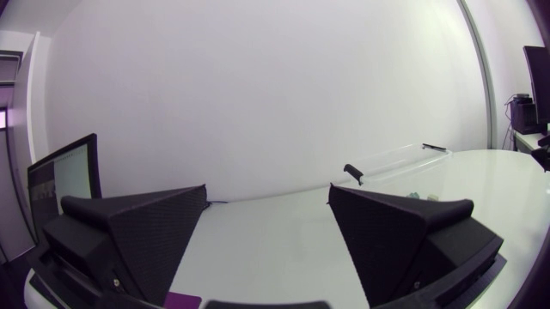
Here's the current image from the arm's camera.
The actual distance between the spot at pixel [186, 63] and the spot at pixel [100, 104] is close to 68 cm.
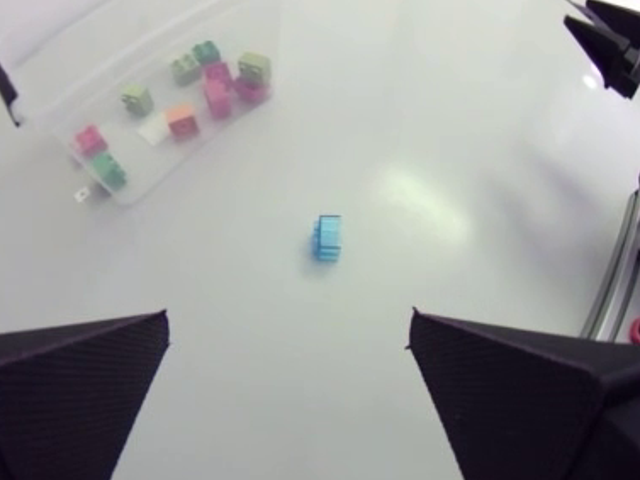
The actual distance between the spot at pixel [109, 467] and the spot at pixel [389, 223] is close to 34 cm.
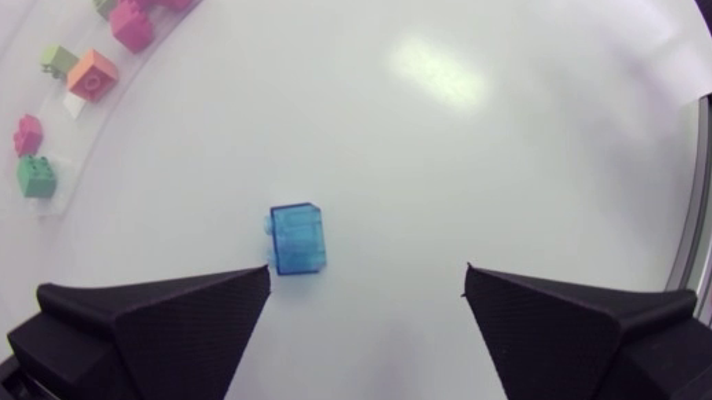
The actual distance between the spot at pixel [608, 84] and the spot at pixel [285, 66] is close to 24 cm.
